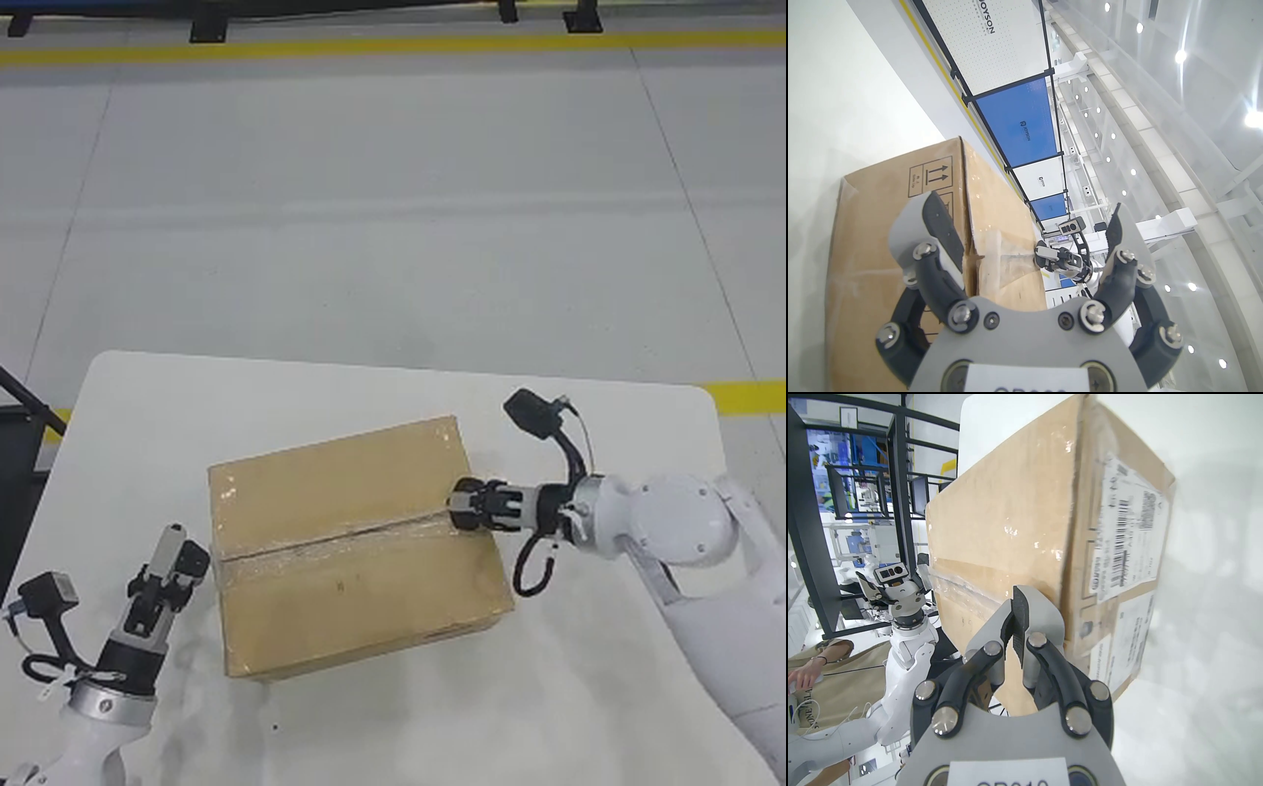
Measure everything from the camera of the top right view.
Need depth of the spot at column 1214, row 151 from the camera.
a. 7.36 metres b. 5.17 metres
b
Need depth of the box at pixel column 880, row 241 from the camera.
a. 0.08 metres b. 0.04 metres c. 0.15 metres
c
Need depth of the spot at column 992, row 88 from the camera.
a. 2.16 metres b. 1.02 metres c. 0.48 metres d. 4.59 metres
a
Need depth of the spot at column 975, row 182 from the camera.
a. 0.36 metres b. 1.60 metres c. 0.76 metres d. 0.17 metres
d
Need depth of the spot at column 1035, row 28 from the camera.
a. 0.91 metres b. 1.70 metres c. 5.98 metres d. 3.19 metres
b
